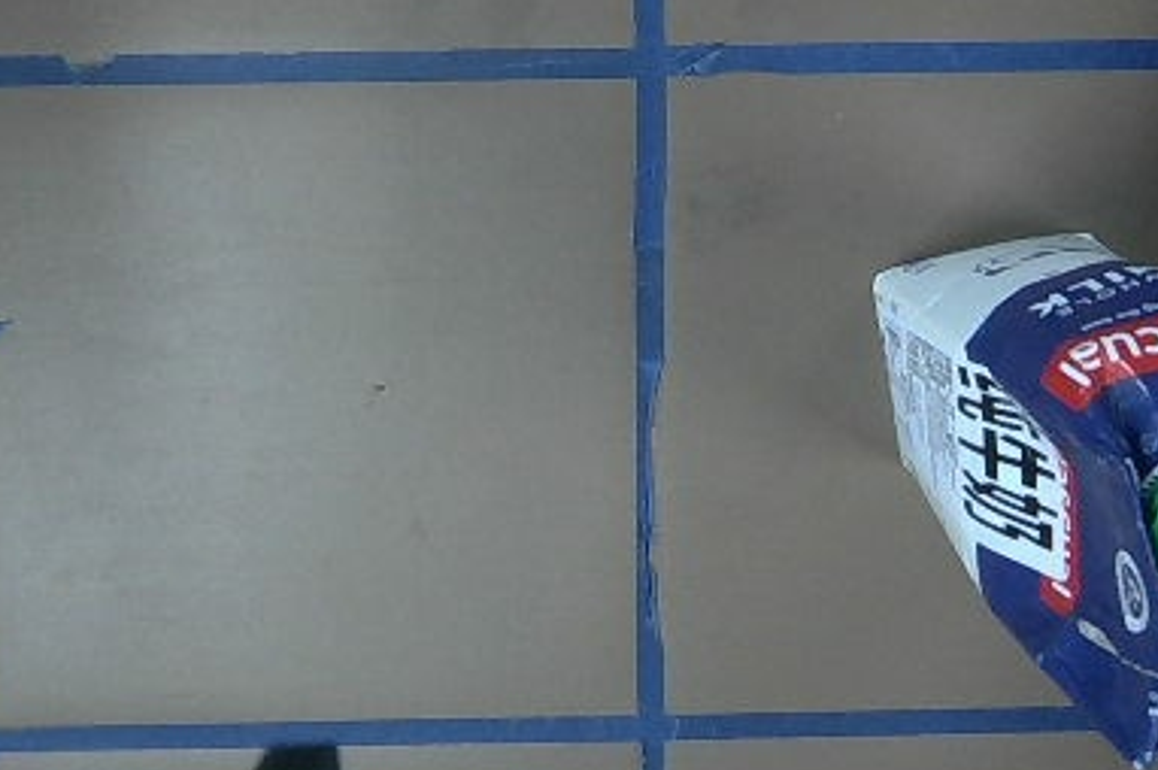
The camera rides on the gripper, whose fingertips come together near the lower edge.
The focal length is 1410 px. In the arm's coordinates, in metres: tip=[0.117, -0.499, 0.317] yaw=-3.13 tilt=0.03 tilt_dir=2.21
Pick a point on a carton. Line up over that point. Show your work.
Carton: at (1107, 471)
Where the gripper would land: (678, 300)
Error right in the picture ≈ 0.087 m
Error up in the picture ≈ -0.009 m
Picture right, in the arm's axes = (cos(yaw), sin(yaw)) = (cos(-3.13), sin(-3.13)) = (-1.000, -0.012)
Picture up, in the arm's axes = (-sin(yaw), cos(yaw)) = (0.012, -1.000)
Move = error right × picture right + error up × picture up = 0.087 × (-1.000, -0.012) + (-0.009) × (0.012, -1.000) = (-0.087, 0.008) m
New position = tip + move = (0.117, -0.499) + (-0.087, 0.008) = (0.030, -0.491) m
Distance to move = √((-0.087)² + 0.008²) = 0.087 m
Already lined up (within 0.02 m)? 0.087 ≥ 0.02, so no
